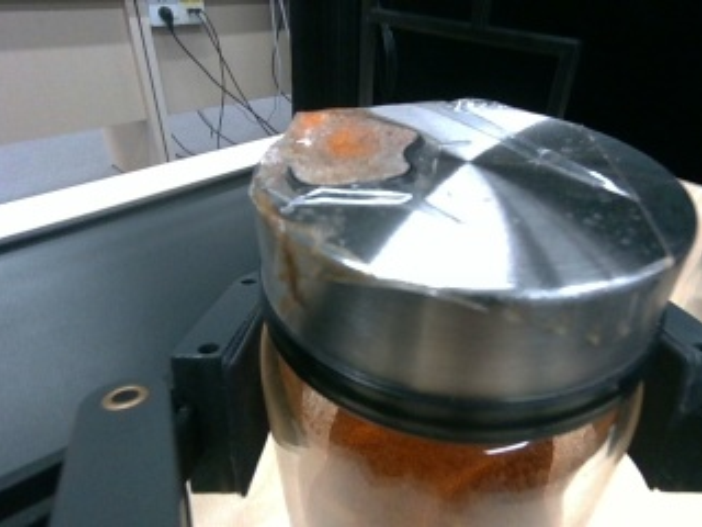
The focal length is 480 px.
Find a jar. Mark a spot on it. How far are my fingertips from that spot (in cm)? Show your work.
Where the fingertips would meet: pixel (433, 295), depth ≈ 11.4 cm
Jar: pixel (474, 236), depth ≈ 6.2 cm
Forward = object depth - fingertip depth = 6.2 - 11.4 = -5.2 cm
Right of the fingertips ≈ 0.1 cm
Down from the fingertips ≈ -1.1 cm
Straight-line distance = √(forward² + right² + down²) = √((-5.2)² + 0.1² + (-1.1)²) = 5.3 cm
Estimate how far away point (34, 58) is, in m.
1.251
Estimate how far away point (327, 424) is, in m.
0.072
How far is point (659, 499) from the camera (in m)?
0.205
